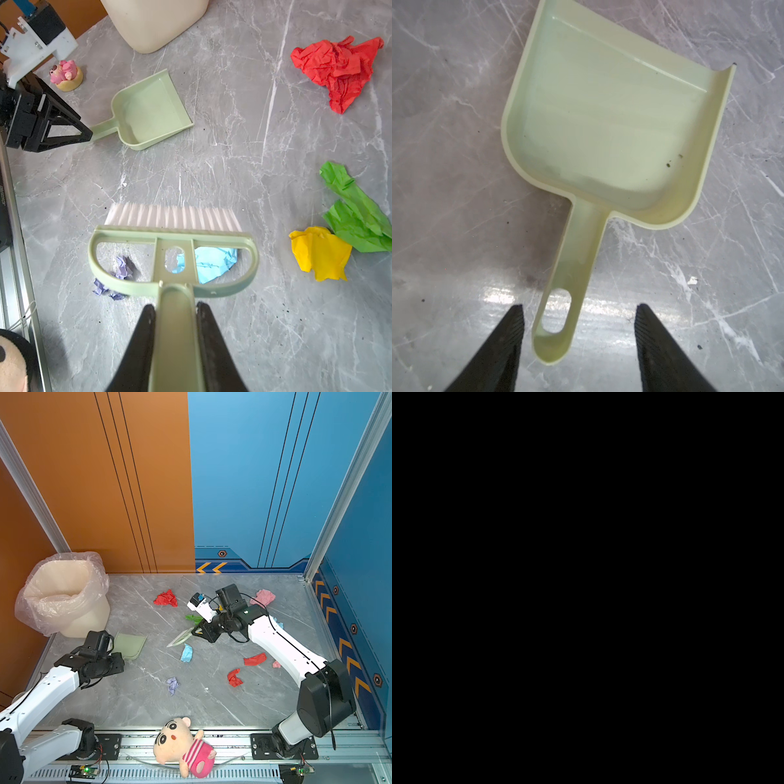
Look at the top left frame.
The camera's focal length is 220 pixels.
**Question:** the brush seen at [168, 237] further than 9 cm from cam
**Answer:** Yes

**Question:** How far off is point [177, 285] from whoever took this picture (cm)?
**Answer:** About 10.6 cm

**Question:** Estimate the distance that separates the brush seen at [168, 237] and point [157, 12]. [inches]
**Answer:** About 15.3 in

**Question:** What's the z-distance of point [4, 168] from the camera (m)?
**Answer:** About 0.409 m

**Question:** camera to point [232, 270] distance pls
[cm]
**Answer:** About 27.4 cm

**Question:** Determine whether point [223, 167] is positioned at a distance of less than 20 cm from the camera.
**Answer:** No

